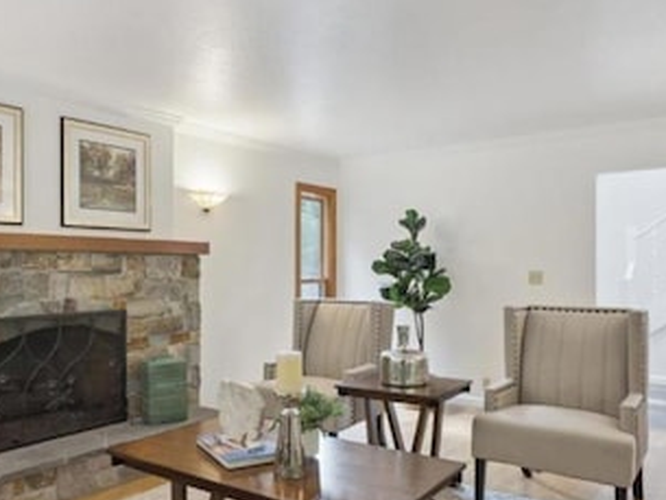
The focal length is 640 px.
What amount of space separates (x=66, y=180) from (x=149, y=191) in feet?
2.09

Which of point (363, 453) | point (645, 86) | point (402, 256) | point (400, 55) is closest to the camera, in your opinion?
point (363, 453)

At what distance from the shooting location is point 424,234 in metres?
5.95

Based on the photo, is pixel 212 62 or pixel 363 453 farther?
pixel 212 62

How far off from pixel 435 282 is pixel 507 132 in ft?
4.38

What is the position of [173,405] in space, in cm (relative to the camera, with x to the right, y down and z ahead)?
(-103, 101, 399)

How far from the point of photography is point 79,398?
3726mm

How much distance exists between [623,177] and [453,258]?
2810 millimetres

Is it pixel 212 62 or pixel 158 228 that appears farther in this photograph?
pixel 158 228

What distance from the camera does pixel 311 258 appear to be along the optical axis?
621cm

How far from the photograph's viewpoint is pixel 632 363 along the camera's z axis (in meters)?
3.33

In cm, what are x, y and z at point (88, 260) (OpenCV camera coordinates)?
(-150, 7, 385)

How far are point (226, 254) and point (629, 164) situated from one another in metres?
3.17

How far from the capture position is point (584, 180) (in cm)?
520

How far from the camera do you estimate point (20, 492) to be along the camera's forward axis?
301 centimetres

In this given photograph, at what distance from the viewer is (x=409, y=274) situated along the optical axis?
561cm

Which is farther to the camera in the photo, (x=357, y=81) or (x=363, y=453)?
(x=357, y=81)

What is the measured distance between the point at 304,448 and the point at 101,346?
210 cm

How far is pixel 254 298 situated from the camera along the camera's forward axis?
5412 millimetres

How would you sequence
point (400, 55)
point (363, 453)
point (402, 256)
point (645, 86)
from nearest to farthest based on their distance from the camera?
point (363, 453) < point (400, 55) < point (645, 86) < point (402, 256)

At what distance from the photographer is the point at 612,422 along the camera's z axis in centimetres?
315

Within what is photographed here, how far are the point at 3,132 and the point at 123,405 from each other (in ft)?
5.76

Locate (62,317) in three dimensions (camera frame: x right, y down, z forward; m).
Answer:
(-1.60, 0.40, 3.67)
